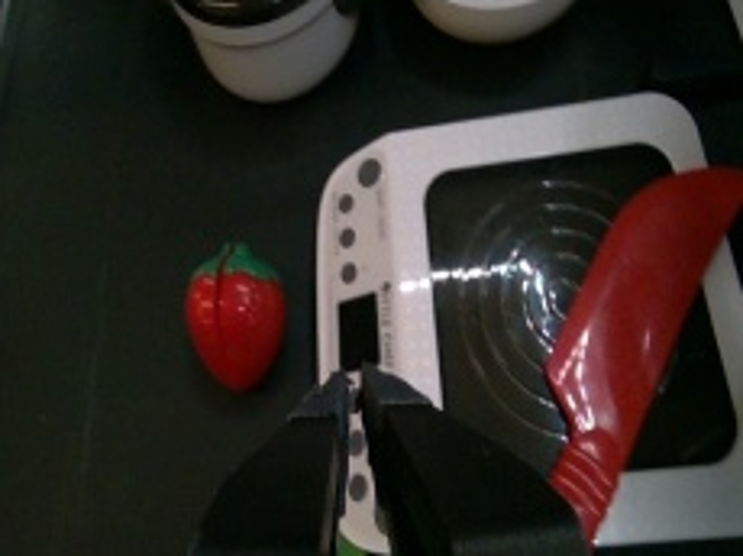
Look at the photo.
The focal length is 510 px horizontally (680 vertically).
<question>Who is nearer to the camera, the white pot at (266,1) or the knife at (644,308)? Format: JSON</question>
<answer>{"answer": "knife"}</answer>
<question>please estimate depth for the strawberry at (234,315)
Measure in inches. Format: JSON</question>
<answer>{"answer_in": 9}</answer>
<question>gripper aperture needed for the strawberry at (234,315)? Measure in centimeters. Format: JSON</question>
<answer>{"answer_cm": 5}</answer>
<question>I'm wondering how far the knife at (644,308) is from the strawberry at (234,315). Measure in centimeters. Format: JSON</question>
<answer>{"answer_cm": 18}</answer>
